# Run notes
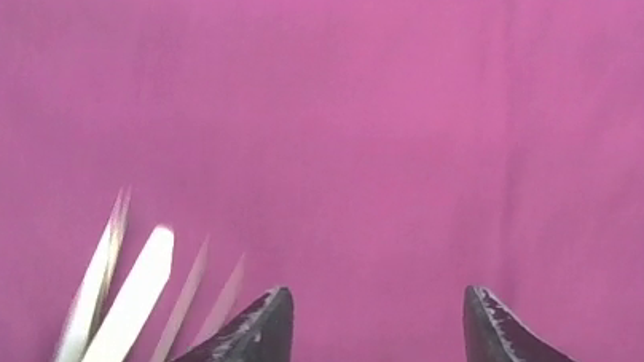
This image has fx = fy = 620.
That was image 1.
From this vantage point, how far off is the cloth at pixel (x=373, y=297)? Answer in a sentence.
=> In camera coordinates, the cloth at pixel (x=373, y=297) has a depth of 272 mm.
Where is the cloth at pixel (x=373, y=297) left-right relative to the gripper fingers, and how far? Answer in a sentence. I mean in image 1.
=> With respect to the gripper tips, the lateral displacement of the cloth at pixel (x=373, y=297) is 9 mm to the left.
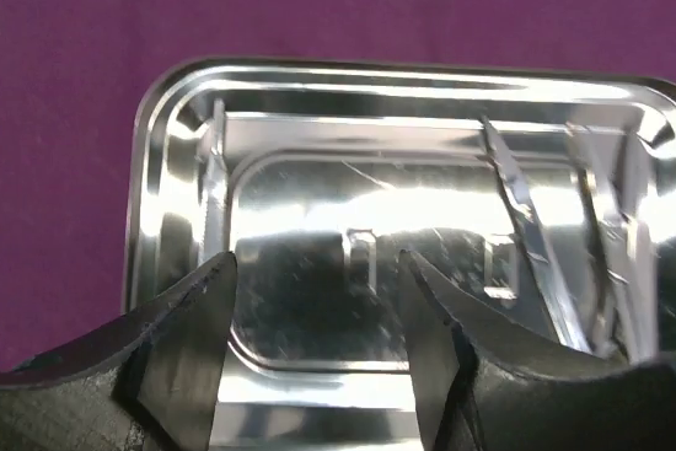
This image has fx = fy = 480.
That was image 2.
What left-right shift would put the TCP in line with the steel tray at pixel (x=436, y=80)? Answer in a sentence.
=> I need to move sideways to line up with the steel tray at pixel (x=436, y=80), and the move is 48 mm to the right.
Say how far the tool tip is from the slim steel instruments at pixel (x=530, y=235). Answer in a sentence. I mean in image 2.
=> Measured at the fingertips, my distance to the slim steel instruments at pixel (x=530, y=235) is 101 mm.
